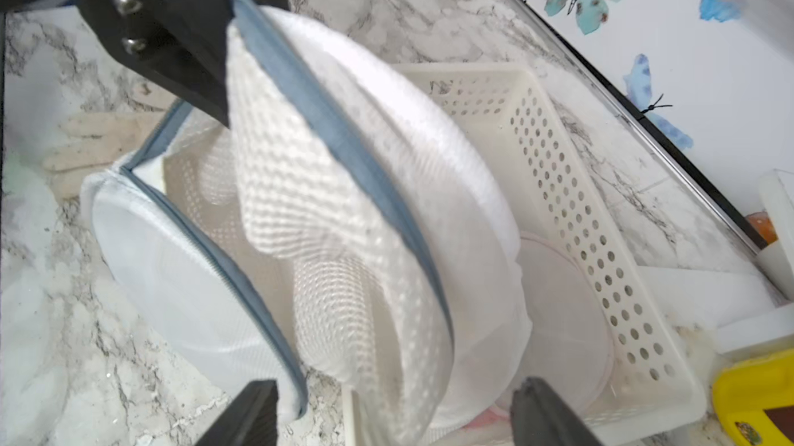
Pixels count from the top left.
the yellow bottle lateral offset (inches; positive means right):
+11.2
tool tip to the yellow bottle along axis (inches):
4.6
